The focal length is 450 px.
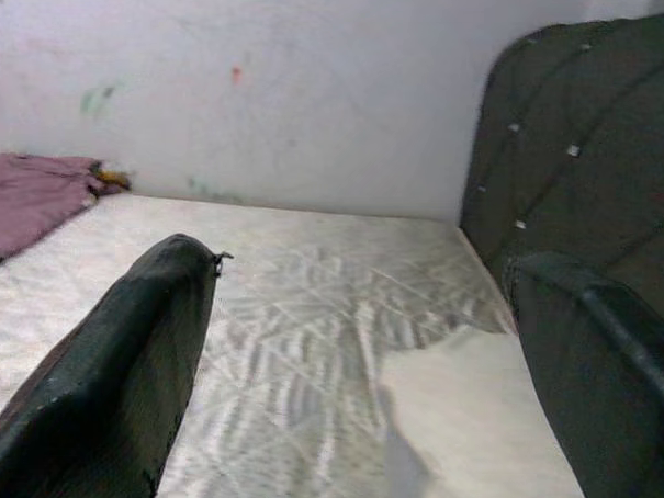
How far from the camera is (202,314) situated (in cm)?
9.1

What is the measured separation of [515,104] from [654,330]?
3.311 ft

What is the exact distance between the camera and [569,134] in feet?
2.424

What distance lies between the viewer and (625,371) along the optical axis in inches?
2.55

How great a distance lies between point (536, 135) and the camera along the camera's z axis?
2.795 ft

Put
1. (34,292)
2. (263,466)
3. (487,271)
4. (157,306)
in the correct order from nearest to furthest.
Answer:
(157,306) < (263,466) < (34,292) < (487,271)

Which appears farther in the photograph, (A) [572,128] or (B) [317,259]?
(B) [317,259]

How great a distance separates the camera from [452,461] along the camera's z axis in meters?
0.409

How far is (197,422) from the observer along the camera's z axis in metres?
0.598

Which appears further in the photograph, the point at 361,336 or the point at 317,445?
the point at 361,336

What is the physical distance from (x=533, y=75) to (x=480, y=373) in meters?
0.661

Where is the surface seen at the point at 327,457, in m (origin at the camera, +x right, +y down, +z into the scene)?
(-0.006, 0.264, 0.569)

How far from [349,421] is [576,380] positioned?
592 mm

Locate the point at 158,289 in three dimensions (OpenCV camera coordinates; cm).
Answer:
(-2.7, 0.6, 7.1)

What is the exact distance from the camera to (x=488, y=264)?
1.041 m

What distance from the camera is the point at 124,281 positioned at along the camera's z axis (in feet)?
0.235

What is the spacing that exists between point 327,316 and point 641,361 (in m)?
0.792

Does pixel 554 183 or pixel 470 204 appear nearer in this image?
pixel 554 183

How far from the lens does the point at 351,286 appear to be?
0.945 m

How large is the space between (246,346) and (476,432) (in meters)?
0.430

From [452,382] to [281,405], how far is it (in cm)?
26.0

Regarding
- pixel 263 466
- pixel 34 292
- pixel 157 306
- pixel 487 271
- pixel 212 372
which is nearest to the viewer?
pixel 157 306

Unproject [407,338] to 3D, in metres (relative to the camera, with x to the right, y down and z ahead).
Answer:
(0.135, 0.160, 0.802)
